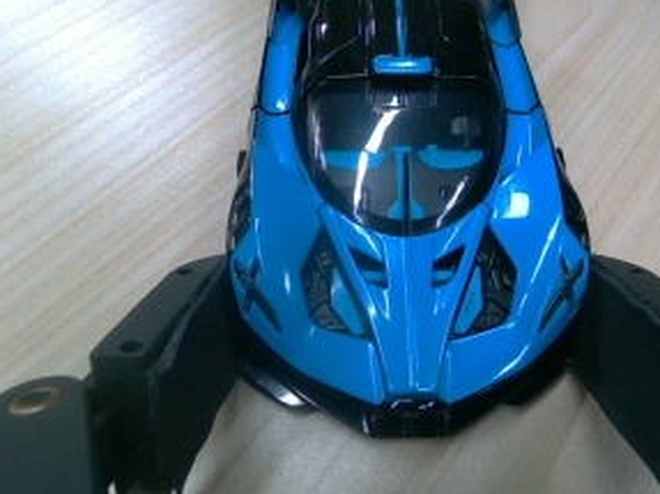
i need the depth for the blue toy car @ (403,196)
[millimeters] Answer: 81 millimeters.
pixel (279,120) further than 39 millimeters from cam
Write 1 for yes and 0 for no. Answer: 1
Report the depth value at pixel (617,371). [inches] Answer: 3.0 inches.
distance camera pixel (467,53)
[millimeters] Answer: 88 millimeters.
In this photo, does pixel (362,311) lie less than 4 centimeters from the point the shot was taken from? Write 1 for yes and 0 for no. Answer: 0
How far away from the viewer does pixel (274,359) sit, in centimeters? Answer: 8.3 centimeters.
